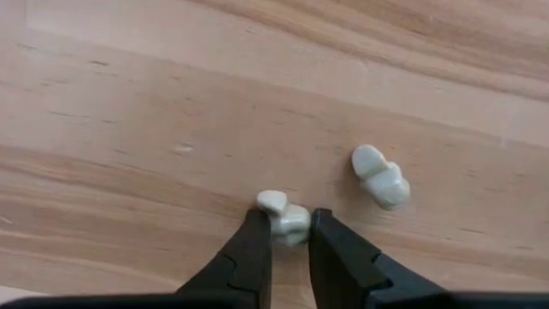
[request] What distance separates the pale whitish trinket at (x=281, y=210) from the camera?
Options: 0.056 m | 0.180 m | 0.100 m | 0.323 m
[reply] 0.100 m
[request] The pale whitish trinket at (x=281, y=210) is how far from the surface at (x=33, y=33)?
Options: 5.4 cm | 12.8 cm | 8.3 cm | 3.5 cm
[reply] 8.3 cm
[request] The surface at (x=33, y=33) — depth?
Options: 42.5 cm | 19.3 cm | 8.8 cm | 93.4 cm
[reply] 8.8 cm
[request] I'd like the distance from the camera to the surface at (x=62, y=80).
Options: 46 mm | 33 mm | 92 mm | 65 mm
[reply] 92 mm
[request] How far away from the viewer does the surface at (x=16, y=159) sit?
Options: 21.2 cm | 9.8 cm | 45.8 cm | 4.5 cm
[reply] 9.8 cm
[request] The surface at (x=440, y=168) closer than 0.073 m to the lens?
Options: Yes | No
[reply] No
